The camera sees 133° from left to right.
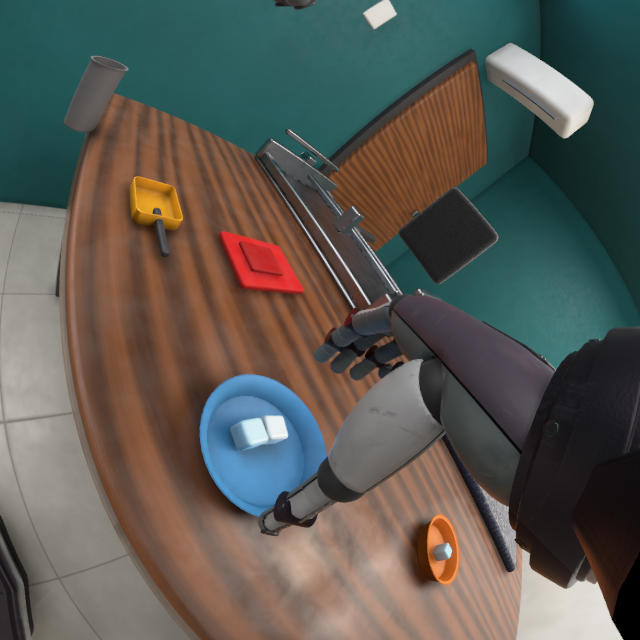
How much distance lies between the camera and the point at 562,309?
248.2 centimetres

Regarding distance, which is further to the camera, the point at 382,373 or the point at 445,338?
the point at 382,373

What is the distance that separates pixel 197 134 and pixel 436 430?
0.817 m

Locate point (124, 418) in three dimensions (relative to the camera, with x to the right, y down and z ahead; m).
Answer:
(-0.148, 0.075, 0.163)

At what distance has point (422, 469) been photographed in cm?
43.6

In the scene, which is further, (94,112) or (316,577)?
(94,112)

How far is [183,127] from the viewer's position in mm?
537

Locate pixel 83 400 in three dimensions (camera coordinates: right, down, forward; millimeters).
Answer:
(-174, 59, 144)

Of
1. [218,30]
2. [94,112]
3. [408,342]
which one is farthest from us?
[218,30]

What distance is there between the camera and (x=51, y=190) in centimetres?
72.0

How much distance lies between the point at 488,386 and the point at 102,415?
8.98 inches

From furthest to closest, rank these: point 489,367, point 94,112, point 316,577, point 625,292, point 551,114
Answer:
point 625,292 → point 551,114 → point 94,112 → point 316,577 → point 489,367

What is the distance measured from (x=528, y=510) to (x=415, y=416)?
4.4cm

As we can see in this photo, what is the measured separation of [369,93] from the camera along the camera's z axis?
117.0 cm

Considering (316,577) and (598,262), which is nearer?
(316,577)

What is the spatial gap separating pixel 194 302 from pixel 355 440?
0.260m

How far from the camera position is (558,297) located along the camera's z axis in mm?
2510

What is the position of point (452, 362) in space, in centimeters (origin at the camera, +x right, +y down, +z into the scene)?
(3.8, 1.2, 7.2)

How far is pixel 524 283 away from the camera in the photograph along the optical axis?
276.5 centimetres

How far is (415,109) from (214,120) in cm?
120.8

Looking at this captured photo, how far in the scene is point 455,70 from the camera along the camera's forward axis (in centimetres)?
108.3

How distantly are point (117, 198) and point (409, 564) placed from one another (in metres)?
0.631

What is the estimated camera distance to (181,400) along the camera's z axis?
21.1cm
